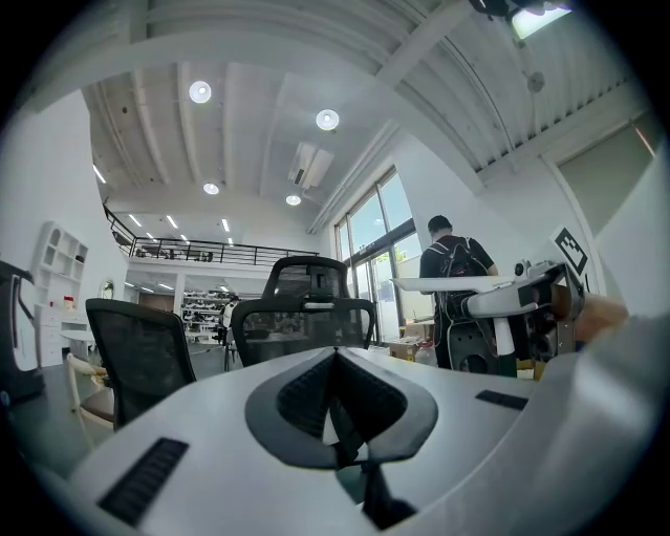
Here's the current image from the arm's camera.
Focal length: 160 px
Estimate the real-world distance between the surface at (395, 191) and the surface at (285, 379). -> about 4.32 m
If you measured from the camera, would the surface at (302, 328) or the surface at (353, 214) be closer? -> the surface at (302, 328)
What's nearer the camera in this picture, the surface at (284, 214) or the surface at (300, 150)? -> the surface at (300, 150)
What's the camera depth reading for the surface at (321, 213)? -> about 5.59 m
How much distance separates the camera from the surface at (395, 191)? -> about 3.60 m
